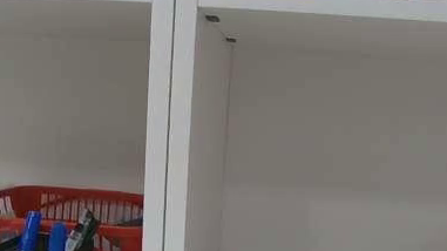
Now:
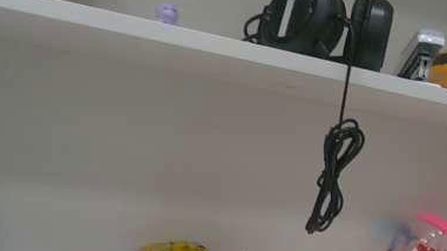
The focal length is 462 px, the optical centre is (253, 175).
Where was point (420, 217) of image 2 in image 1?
out of view
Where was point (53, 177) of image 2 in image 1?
[365, 188]
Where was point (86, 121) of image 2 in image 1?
[398, 127]
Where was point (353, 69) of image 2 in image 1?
out of view
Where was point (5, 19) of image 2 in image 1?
[368, 30]
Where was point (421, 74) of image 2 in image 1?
out of view
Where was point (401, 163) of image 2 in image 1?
out of view
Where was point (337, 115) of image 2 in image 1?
out of view
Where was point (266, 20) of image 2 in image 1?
out of view
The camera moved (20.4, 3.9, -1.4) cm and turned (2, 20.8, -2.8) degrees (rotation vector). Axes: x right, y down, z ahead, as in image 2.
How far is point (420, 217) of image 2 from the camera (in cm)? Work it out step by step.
Same point in image 1: out of view, so can't triangulate
Estimated depth: about 79.0 cm
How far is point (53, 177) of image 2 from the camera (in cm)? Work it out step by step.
Same point in image 1: (365, 188)
Lens distortion: small
Corrected for the turn = (365, 188) rotated by (-2, -20.8, 2.8) degrees = (194, 205)
Parallax in x = 194 - 53 = 141 px
Pixels from centre = 194 - 253 = -59 px
Depth = (focal length * move right - pixels from centre * move ahead) / parallax = (462 * 20.4 - (-59) * (-1.4)) / 141 = (9424.8 - 82.6) / 141 = 9342.2 / 141 = 66.3 cm
